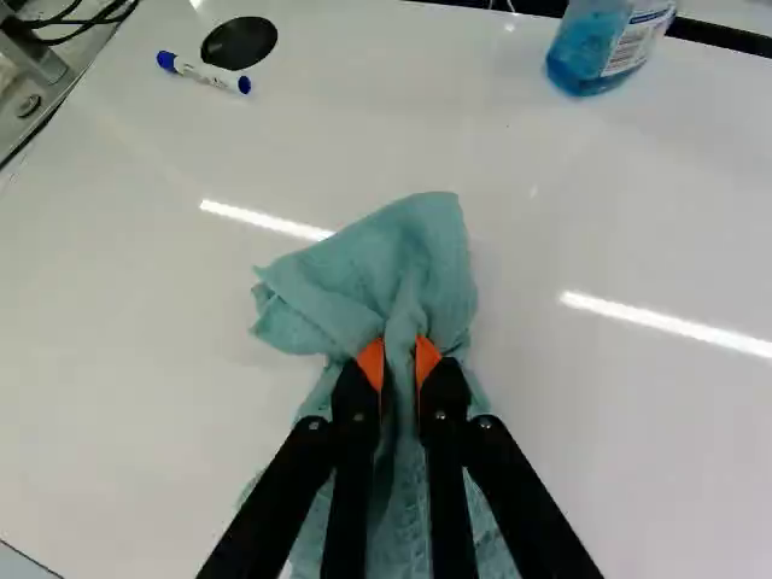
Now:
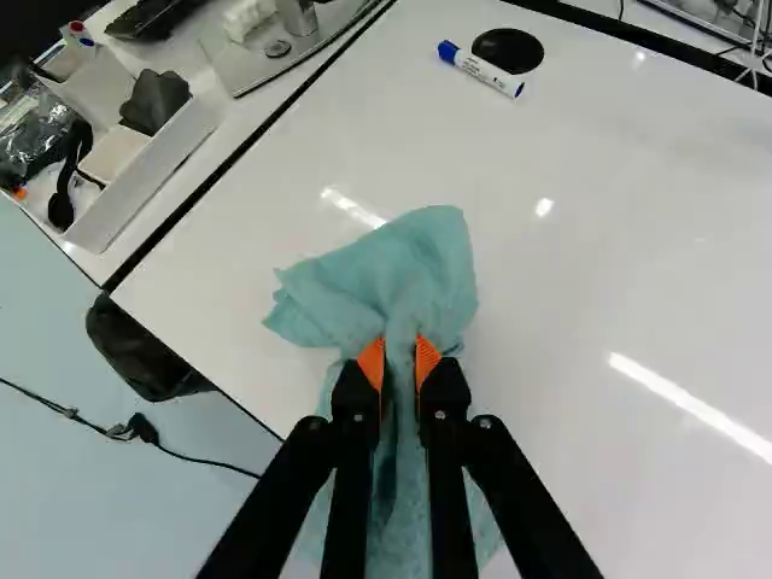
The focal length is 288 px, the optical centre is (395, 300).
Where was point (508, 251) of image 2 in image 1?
[243, 271]
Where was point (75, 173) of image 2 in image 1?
out of view
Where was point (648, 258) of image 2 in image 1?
hidden
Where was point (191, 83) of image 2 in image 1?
out of view
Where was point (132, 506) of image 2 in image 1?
out of view
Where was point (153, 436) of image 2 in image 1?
hidden
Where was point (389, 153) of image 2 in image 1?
[113, 194]
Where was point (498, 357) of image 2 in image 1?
[237, 397]
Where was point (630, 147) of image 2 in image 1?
[367, 118]
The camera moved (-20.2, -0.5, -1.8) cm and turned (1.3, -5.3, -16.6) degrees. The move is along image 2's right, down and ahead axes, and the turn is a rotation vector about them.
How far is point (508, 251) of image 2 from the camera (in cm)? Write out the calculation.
Match in image 1: (243, 271)
Lens distortion: small
Corrected for the turn = (243, 271) rotated by (-1.3, 5.3, 16.6) degrees = (288, 242)
Disparity in x = 288 - 508 = -220 px
Pixels from centre = 288 - 395 = -107 px
Depth = (focal length * move right - pixels from centre * move ahead) / disparity = (288 * (-20.2) - (-107) * (-1.8)) / (-220) = (-5817.6 - 192.6) / (-220) = -6010.2 / (-220) = 27.3 cm
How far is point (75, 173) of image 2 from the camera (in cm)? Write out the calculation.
Match in image 1: out of view, so can't triangulate
Estimated depth ~ 38.7 cm
